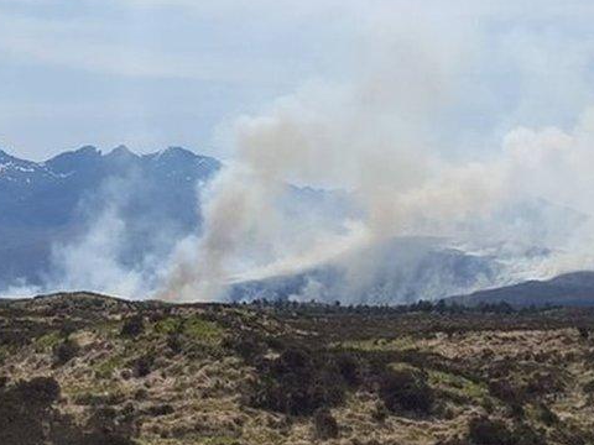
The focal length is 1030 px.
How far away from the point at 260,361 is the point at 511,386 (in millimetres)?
16994

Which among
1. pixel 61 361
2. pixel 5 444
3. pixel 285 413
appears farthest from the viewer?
pixel 61 361

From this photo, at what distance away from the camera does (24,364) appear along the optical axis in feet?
194

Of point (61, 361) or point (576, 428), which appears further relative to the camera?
point (61, 361)

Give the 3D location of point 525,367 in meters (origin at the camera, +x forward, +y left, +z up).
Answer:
(67.78, -15.23, -9.75)

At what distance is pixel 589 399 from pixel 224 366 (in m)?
21.7

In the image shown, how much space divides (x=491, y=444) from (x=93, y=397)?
19.0 metres

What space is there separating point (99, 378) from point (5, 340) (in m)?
14.7

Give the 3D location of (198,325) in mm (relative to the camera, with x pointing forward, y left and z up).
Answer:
(62247, 5765, -6128)

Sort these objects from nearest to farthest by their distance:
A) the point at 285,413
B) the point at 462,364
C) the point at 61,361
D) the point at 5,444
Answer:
the point at 5,444, the point at 285,413, the point at 61,361, the point at 462,364

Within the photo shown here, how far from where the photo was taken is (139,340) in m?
59.3

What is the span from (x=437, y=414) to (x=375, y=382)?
15.6ft

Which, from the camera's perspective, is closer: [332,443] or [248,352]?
[332,443]

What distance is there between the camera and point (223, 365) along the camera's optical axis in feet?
174

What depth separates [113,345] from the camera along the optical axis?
195ft

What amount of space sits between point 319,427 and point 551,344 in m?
35.4

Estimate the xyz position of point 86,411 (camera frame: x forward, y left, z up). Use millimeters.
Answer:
(47225, 9279, -8368)

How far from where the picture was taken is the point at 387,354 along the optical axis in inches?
2407

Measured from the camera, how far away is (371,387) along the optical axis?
51.2 m

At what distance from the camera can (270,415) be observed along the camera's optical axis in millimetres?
45977

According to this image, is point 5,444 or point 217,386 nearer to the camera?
point 5,444

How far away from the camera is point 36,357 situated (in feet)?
196

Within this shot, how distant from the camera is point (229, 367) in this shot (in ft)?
173
